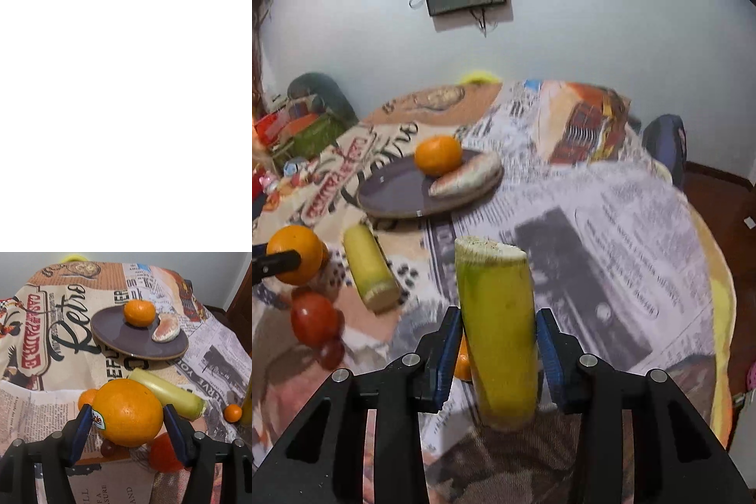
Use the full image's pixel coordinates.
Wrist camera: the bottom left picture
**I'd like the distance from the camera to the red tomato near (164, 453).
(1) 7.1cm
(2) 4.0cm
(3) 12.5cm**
3

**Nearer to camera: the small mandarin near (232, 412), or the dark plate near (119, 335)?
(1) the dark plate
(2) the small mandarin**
2

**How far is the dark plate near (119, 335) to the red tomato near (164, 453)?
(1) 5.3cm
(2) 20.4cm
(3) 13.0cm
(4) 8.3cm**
2

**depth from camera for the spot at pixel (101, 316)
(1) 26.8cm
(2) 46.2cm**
1

